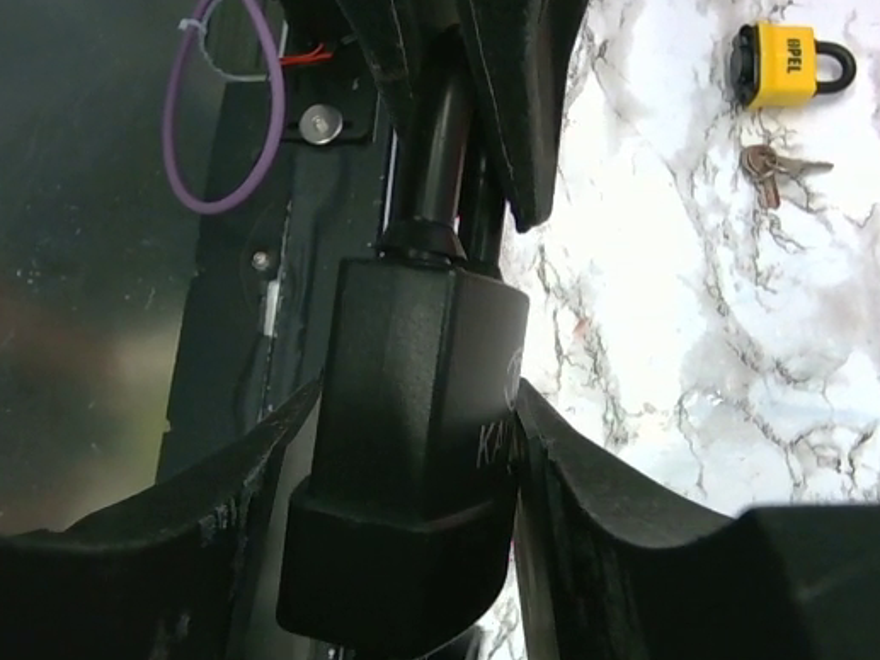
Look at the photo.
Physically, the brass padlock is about 74 mm in length.
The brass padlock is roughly 47 mm across.
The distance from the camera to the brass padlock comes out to 389 mm.
